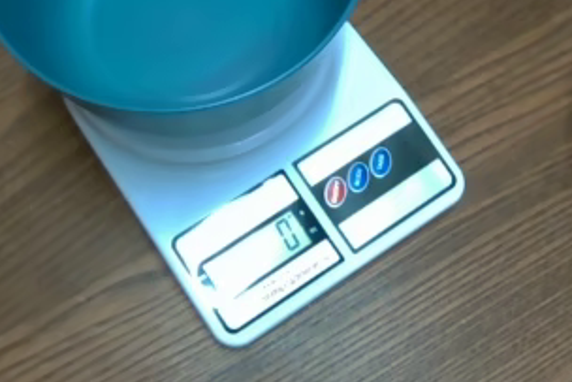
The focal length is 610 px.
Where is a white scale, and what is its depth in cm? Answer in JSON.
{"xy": [277, 204], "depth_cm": 30.7}
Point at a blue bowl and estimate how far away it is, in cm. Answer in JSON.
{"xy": [164, 2], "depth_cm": 31.2}
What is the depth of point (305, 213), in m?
0.308
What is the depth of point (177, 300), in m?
0.315
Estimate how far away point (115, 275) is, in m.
0.318
